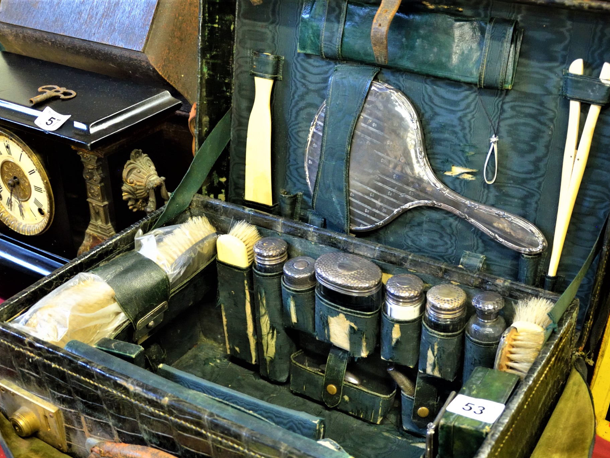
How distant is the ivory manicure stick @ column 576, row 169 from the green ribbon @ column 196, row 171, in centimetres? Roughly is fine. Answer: About 36 cm.
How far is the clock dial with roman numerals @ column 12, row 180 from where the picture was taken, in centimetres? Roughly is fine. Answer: Approximately 111 cm.
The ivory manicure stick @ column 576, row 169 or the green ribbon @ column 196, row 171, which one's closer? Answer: Looks like the ivory manicure stick.
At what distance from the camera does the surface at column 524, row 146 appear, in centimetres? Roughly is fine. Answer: 89 cm.
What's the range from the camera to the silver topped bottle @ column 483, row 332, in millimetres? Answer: Somewhere near 879 mm.
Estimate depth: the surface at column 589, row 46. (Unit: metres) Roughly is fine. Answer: It's roughly 0.84 m from the lens.
